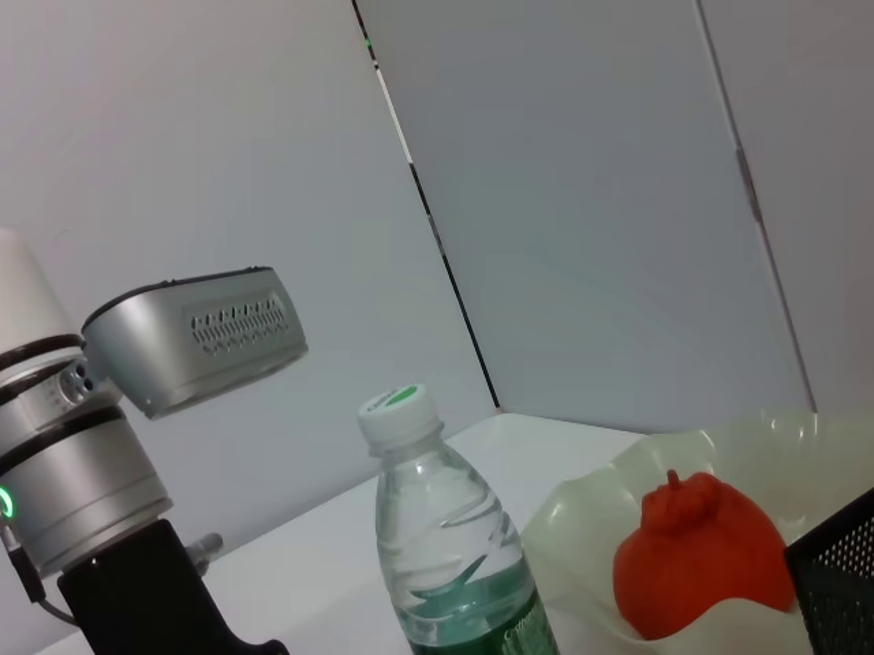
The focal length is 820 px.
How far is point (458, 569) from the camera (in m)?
0.331
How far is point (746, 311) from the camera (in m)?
0.566
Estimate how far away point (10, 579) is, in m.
0.732
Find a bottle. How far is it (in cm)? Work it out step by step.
Location: (451, 547)
Opposite edges: (378, 556), (505, 511)
Size in pixels = √((505 - 378)² + (556 - 511)²) = 135 px
Real size ≈ 5.6 cm
Depth = focal length · real size / size in pixels = 820 · 5.6 / 135 = 34.0 cm
